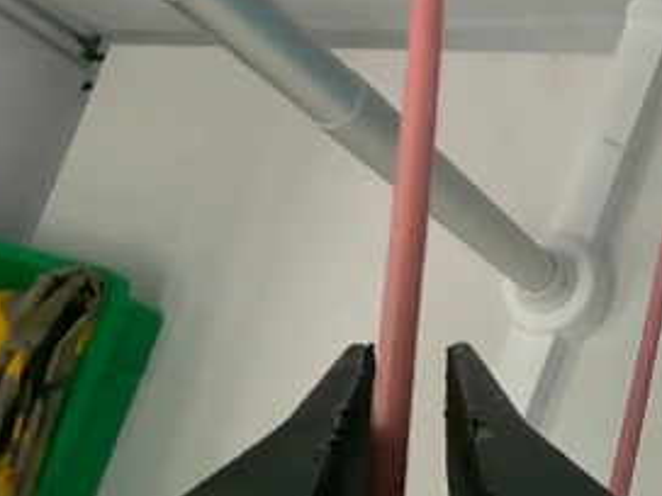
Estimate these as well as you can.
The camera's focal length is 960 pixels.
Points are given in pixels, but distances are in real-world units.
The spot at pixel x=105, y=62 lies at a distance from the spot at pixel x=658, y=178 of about 20 inches.
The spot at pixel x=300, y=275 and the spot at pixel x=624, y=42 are 10 inches apart.
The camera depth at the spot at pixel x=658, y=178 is 21 inches.
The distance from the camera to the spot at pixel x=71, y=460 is 26 inches.
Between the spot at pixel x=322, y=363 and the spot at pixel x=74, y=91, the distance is 17 inches.
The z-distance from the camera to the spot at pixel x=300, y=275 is 25 inches.
